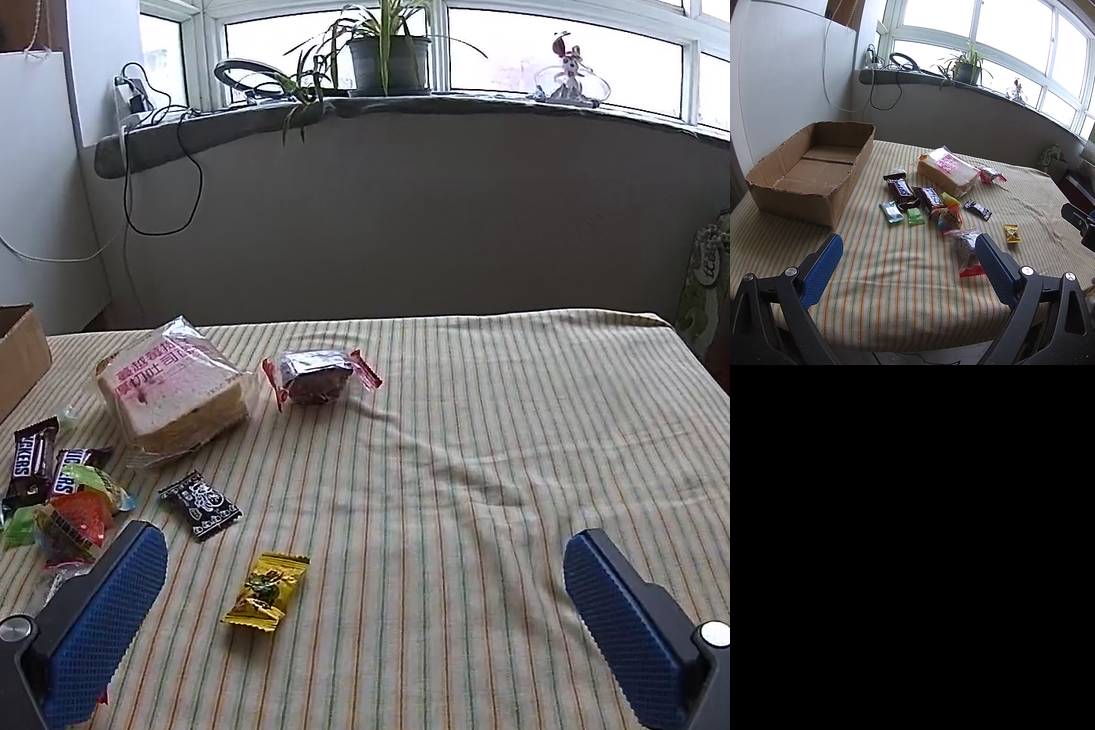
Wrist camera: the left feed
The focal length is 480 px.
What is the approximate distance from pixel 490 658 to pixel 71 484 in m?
0.243

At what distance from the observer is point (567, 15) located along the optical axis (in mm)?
1094

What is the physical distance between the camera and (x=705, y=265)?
2.239 ft

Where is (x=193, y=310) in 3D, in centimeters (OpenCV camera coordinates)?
(-31.4, -10.3, 83.8)

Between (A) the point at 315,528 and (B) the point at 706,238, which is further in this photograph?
(B) the point at 706,238

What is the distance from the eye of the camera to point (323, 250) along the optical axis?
2.541ft

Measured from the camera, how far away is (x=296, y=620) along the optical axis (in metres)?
0.188

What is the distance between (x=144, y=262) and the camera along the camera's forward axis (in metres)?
0.794

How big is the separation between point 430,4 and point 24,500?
1.508 meters

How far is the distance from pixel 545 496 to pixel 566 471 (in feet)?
0.090

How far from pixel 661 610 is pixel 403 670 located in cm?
13.3

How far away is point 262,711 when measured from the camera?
0.493 ft

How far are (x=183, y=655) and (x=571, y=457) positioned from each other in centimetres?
23.6

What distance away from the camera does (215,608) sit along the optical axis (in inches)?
7.60

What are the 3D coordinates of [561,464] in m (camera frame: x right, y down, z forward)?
(0.116, 0.057, 0.262)

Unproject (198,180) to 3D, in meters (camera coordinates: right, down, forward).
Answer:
(-0.275, -0.309, 0.726)

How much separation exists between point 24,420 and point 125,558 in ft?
1.102

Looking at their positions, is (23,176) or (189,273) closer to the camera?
(23,176)

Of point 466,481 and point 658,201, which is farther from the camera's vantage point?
point 658,201

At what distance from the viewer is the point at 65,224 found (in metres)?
0.691

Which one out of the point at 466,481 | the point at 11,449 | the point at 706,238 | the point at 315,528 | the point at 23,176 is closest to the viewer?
the point at 315,528

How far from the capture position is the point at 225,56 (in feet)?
4.072

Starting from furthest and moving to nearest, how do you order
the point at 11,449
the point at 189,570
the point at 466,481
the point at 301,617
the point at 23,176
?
the point at 23,176, the point at 11,449, the point at 466,481, the point at 189,570, the point at 301,617
